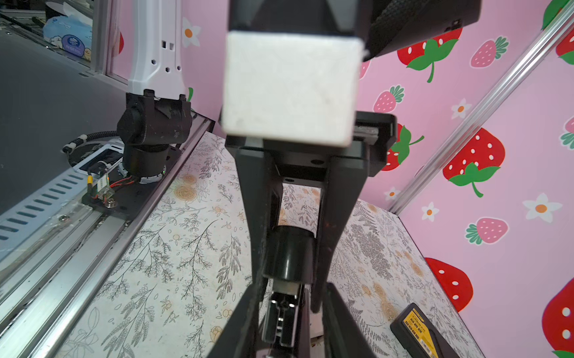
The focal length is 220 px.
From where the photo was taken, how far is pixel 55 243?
0.891ft

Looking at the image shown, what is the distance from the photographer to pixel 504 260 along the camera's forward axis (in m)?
0.535

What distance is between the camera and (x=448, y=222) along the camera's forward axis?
0.685 metres

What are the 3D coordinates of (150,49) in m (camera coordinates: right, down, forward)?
(-0.181, -0.162, 0.293)

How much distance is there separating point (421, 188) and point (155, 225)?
0.830m

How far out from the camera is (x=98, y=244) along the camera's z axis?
29.3 centimetres

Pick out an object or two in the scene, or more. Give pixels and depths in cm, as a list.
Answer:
- stapler [418, 331]: 40.7 cm

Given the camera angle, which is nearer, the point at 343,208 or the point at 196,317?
the point at 343,208

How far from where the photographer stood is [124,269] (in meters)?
0.288

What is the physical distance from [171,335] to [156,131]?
24.7 cm

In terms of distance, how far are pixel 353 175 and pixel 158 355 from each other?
0.278m

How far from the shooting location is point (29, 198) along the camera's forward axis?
29.3cm

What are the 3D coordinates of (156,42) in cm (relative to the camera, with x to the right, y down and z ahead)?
(-17.4, -17.3, 29.5)

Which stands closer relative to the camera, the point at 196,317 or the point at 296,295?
the point at 296,295

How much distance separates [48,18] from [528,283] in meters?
1.334

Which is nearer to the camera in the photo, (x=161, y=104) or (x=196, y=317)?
(x=196, y=317)

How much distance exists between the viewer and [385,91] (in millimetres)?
650

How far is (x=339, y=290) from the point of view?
42.5 centimetres
